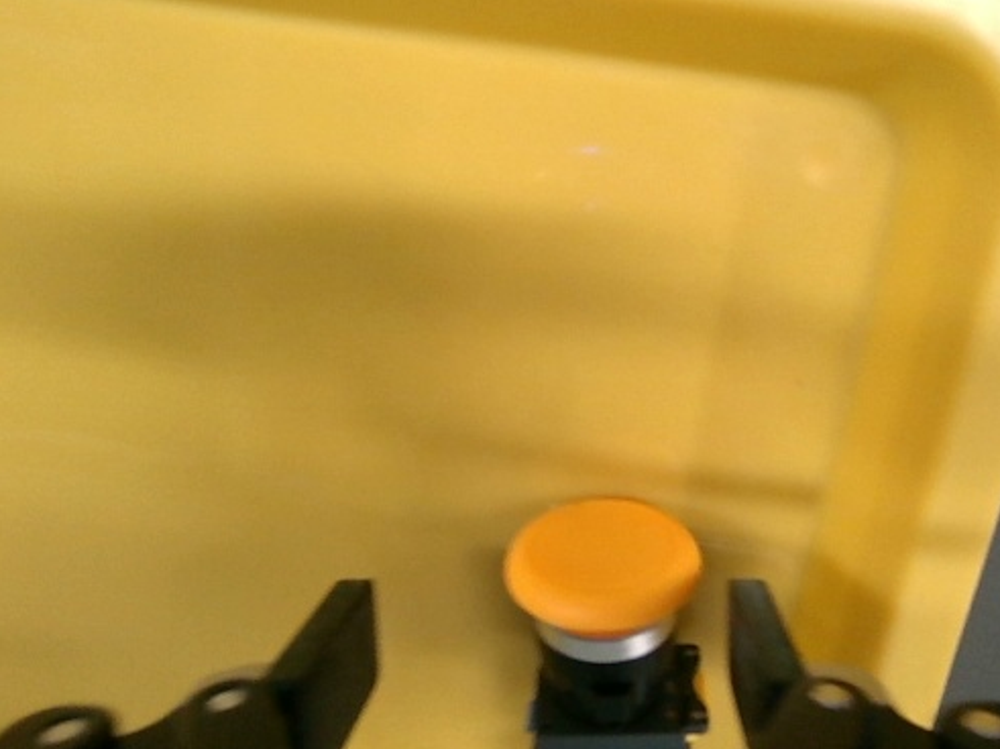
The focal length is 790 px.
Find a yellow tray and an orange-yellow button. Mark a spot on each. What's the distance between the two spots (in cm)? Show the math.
Yellow tray: at (392, 208), depth ≈ 16.1 cm
Orange-yellow button: at (601, 566), depth ≈ 15.5 cm
Gap in the image plane ≈ 8.3 cm
Depth gap = 16.1 - 15.5 = 0.6 cm
Total distance = √(gap in the image plane² + depth gap²) = √(8.3² + 0.6²) = 8.3 cm
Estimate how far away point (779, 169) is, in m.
0.157
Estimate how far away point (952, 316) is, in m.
0.144
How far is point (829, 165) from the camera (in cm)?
15.7
